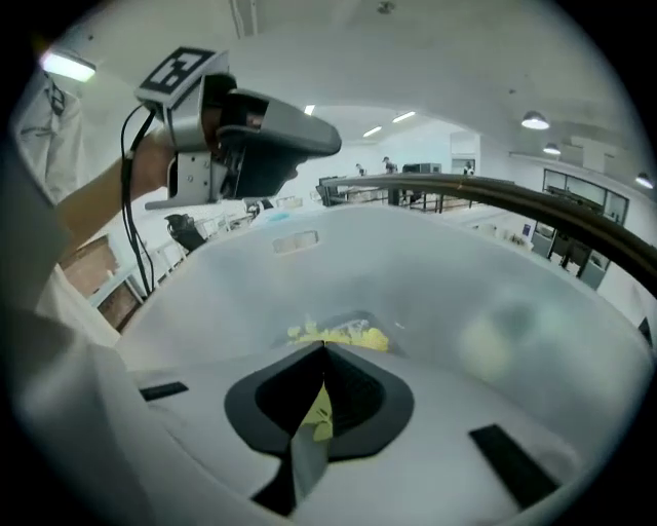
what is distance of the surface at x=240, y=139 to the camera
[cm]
Around 9.4 cm
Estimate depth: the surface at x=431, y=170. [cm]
Around 277.3 cm
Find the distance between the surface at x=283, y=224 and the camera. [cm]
Around 21.5 cm
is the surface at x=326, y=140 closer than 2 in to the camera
No
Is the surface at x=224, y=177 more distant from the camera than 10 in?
No
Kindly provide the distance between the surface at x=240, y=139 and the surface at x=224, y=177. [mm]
Around 40 mm
